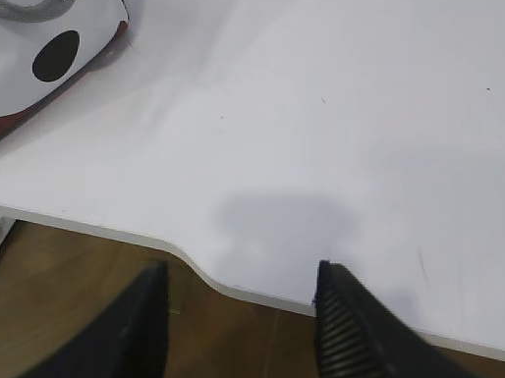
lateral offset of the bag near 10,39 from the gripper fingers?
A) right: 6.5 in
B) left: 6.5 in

B)

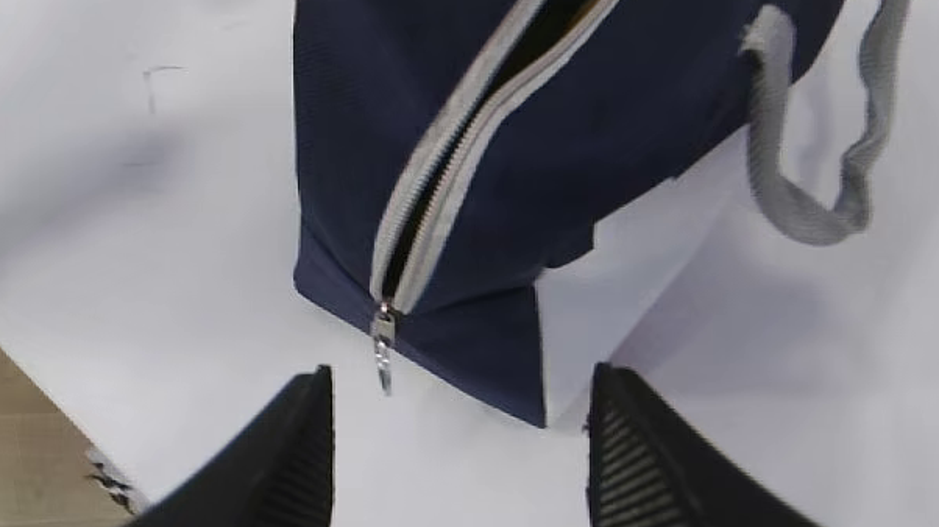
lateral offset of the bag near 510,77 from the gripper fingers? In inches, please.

Right: 0.6 in

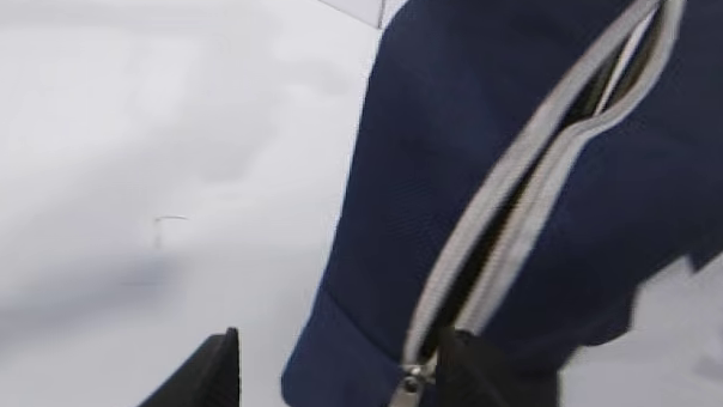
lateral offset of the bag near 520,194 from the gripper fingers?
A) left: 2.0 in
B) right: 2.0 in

B)

